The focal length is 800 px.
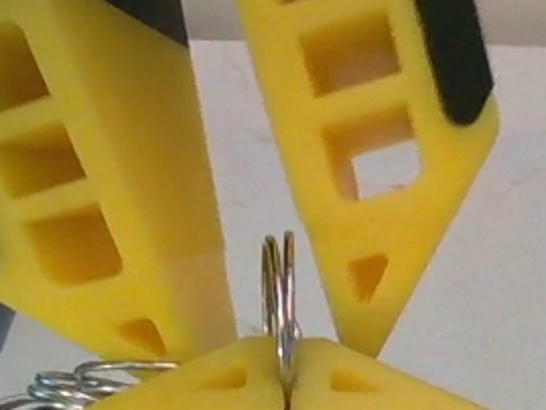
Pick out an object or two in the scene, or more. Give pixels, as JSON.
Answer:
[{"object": "keyring", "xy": [281, 299]}]

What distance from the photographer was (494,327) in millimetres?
377

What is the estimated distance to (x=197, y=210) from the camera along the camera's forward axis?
0.123 metres

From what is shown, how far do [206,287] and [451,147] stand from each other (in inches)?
1.68

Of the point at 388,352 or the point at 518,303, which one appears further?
the point at 518,303

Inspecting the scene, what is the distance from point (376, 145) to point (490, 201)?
375mm

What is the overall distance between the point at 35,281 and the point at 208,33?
1.975 feet

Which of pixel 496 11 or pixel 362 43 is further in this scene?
pixel 496 11

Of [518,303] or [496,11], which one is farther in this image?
[496,11]

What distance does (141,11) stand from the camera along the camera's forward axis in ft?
0.406

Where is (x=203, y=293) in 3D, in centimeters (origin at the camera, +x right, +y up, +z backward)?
(-1.0, -1.2, -11.5)

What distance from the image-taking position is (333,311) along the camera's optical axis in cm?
10.0

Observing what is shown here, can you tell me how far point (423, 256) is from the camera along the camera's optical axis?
97 mm

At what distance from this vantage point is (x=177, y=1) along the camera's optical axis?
146mm

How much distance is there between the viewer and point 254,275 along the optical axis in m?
0.399

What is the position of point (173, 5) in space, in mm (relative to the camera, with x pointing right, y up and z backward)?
(-18, 36, -142)

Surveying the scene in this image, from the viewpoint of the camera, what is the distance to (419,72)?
0.089m
